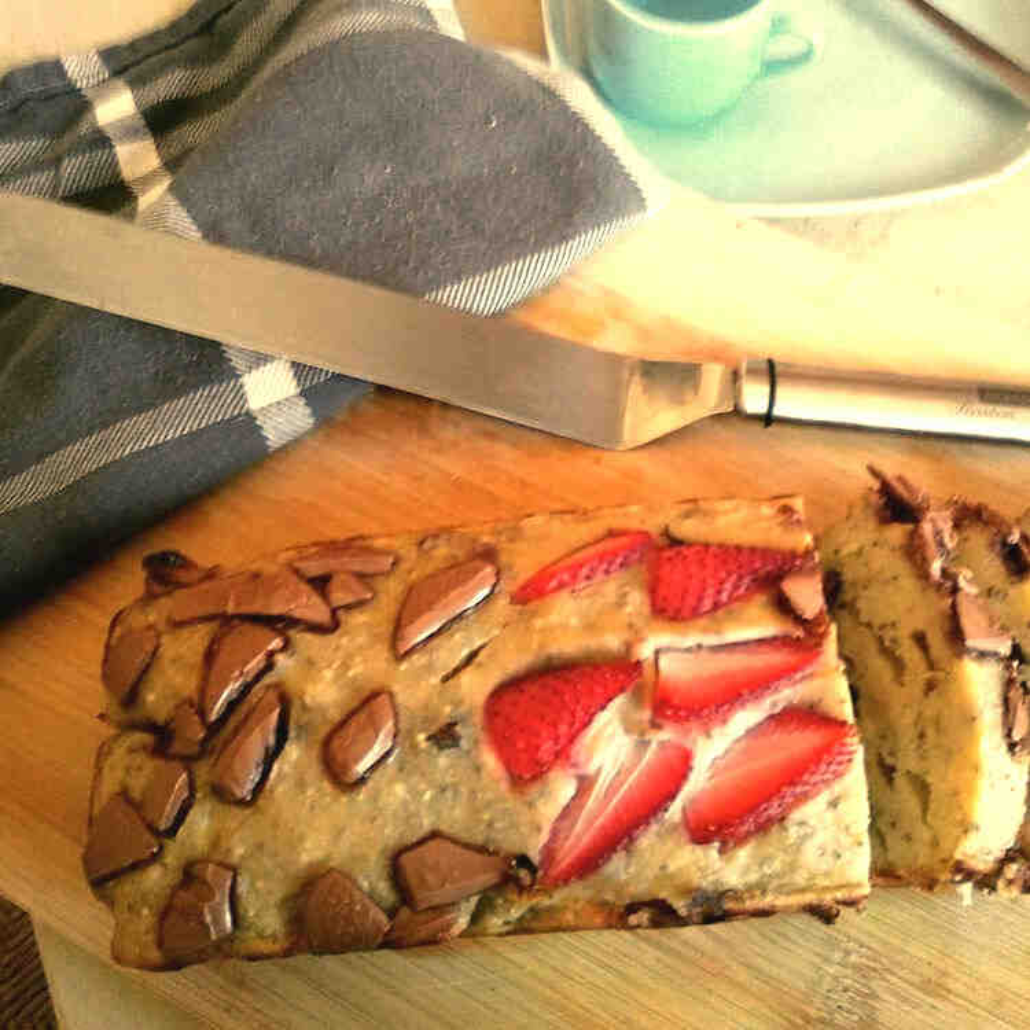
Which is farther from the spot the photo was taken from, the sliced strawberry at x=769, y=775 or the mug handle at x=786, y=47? The mug handle
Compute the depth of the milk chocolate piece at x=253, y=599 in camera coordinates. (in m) ~0.377 m
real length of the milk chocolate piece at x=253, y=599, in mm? ~33 mm
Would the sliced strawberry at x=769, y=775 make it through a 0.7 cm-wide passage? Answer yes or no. No
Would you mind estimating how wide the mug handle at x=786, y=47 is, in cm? ~1.8 cm
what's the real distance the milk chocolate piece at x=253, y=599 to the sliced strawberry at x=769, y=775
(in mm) ~116 mm
